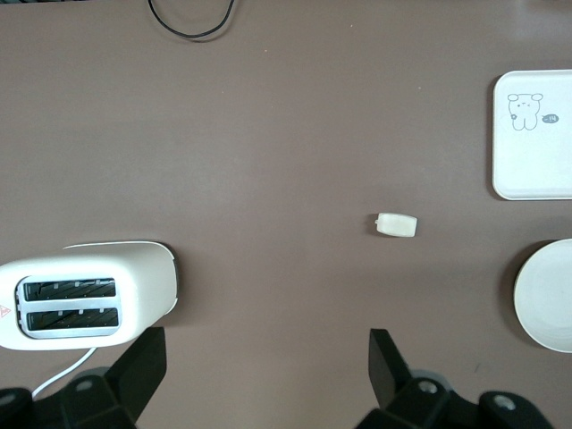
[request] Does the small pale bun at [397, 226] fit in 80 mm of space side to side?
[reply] yes
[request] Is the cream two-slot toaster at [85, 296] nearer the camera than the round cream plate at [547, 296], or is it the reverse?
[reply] the cream two-slot toaster
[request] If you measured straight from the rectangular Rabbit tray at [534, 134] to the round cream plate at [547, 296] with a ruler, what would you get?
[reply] around 288 mm
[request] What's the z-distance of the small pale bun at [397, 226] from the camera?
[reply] around 575 mm
